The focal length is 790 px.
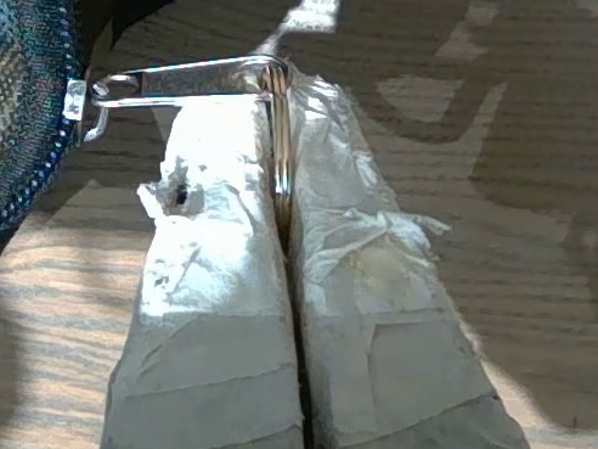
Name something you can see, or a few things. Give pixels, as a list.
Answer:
- zipper ring (198, 77)

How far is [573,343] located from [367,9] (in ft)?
0.49

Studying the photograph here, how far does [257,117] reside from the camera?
0.10m

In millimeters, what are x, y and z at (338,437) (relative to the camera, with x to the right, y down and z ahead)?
(3, 19, 74)

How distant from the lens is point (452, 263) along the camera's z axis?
0.30m

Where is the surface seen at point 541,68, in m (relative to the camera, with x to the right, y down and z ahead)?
(0.079, -0.052, 0.265)

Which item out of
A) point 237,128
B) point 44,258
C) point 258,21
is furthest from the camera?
point 44,258

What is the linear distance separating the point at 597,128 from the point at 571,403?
0.370ft

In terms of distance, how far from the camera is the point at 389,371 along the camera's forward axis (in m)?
0.08

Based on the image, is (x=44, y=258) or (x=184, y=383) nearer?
(x=184, y=383)

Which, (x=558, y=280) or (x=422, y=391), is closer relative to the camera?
(x=422, y=391)

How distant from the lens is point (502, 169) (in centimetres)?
28.2

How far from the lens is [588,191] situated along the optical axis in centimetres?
28.4

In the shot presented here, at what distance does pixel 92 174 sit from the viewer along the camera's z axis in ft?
0.96

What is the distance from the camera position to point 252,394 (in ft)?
0.24

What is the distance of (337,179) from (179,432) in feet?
0.12

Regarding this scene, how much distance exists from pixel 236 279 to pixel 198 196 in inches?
0.56

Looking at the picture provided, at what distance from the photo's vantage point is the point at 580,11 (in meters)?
0.26
